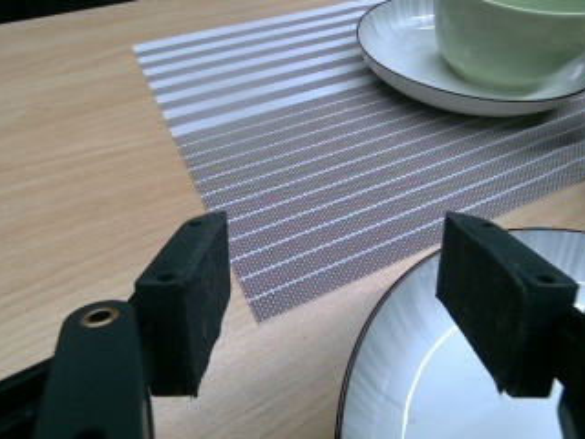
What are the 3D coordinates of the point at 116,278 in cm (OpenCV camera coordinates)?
(-8.8, 3.0, 19.7)

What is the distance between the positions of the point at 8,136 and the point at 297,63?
0.736ft

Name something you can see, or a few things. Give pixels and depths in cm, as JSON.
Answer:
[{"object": "unplaced white ribbed plate", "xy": [459, 385], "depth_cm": 15.1}]

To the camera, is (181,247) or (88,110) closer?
(181,247)

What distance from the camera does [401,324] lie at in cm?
14.9

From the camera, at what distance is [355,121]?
0.283 metres

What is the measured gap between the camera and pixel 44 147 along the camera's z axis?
0.265 m

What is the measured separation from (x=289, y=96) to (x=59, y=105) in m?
0.174

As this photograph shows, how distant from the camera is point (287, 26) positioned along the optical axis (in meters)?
0.386

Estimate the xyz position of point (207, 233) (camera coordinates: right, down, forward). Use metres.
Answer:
(-0.019, 0.003, 0.090)

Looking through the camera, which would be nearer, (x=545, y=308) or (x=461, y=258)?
(x=545, y=308)

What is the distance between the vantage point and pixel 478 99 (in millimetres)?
245

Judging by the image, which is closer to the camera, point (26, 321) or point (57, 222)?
point (26, 321)

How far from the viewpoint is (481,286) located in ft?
0.273

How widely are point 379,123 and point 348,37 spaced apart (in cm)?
13.5

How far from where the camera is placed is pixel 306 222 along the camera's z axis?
22.2cm

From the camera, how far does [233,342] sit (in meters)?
0.176

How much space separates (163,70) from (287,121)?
12.8cm
